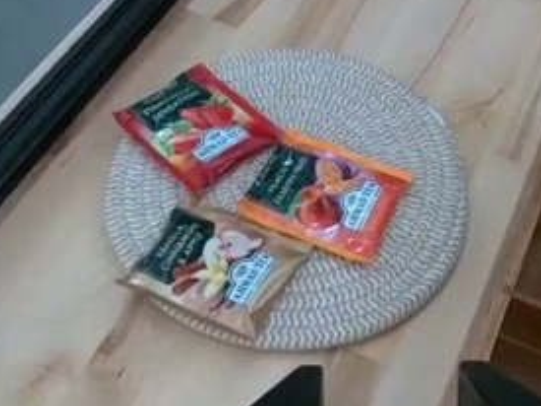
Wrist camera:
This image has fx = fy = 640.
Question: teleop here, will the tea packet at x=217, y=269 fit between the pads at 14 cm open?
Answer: Yes.

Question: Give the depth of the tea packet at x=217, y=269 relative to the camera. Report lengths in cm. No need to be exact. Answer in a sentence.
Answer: Relative to the camera, the tea packet at x=217, y=269 sits at a depth of 32 cm.

